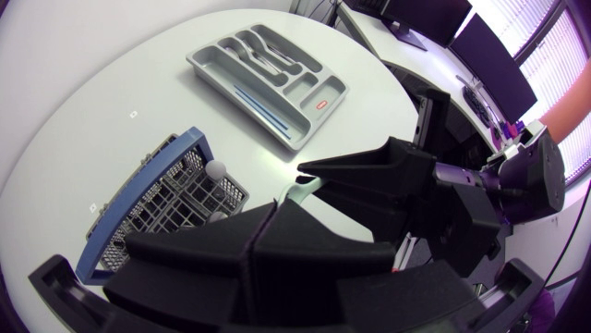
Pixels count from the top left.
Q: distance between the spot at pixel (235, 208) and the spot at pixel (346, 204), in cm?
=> around 16.2 centimeters
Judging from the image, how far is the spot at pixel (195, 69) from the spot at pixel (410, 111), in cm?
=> around 71.3 centimeters
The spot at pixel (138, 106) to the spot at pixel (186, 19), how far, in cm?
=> around 43.7 centimeters
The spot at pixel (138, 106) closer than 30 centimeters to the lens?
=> no
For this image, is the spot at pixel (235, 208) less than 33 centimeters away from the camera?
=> yes
